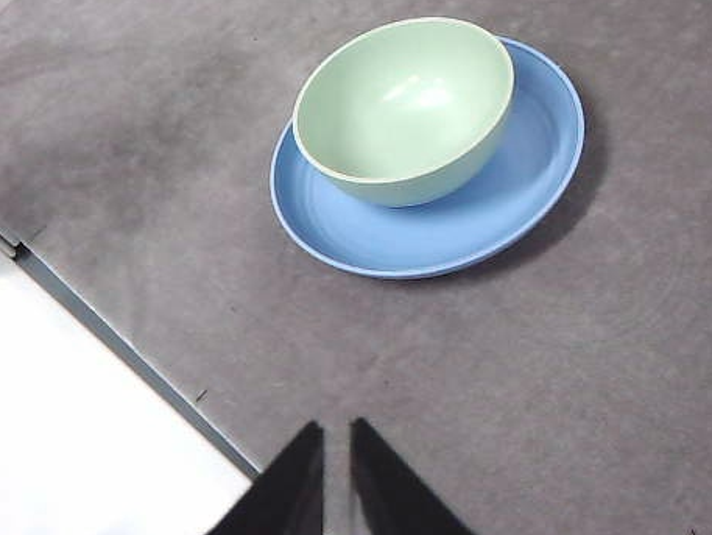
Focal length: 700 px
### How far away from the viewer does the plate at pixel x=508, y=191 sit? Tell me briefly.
The distance between the lens and the plate at pixel x=508, y=191 is 43.0 cm.

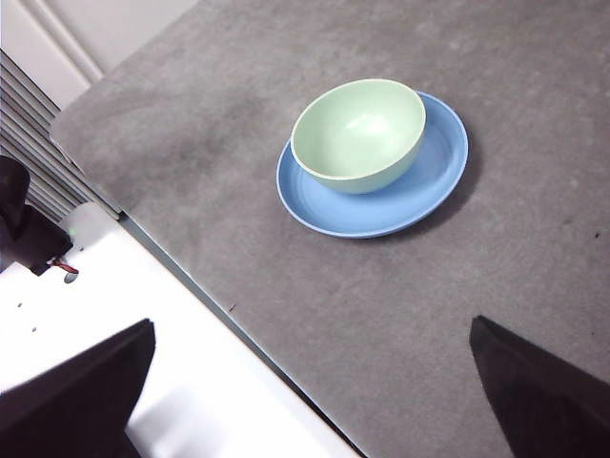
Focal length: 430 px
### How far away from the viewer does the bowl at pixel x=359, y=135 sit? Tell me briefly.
The distance between the lens and the bowl at pixel x=359, y=135 is 47.8 cm.

